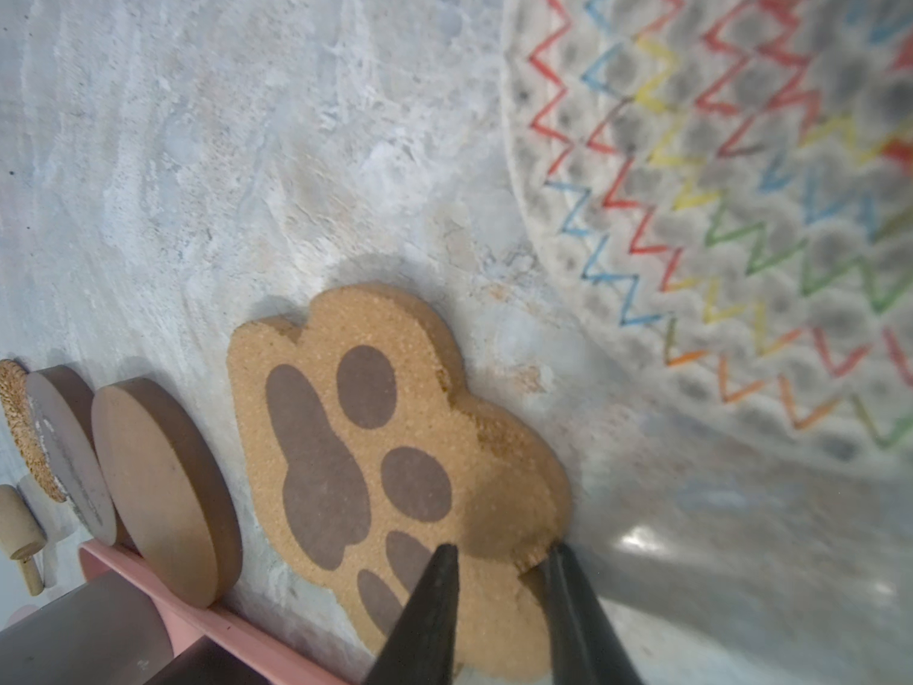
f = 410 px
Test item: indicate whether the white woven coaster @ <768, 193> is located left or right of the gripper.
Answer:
The white woven coaster @ <768, 193>? right.
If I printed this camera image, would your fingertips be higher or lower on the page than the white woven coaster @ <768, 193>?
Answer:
The fingertips are lower in the camera image.
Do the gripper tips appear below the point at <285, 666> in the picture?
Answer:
No.
